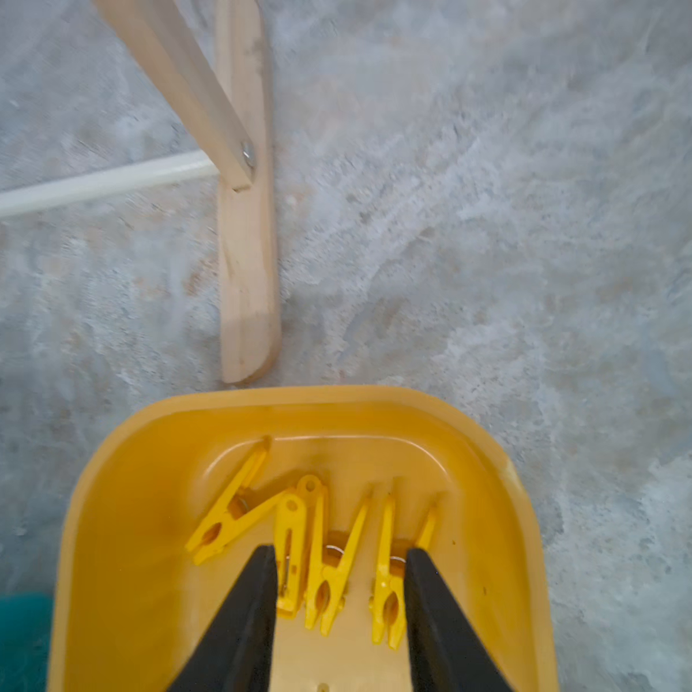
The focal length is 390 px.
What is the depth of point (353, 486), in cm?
18.7
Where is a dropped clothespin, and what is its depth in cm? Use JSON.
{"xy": [387, 601], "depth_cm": 16.9}
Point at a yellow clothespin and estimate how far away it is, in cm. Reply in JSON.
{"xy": [330, 565], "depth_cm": 17.4}
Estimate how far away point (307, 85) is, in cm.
23.1
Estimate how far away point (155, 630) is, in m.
0.17
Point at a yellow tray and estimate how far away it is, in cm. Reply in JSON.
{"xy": [138, 601], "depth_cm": 16.5}
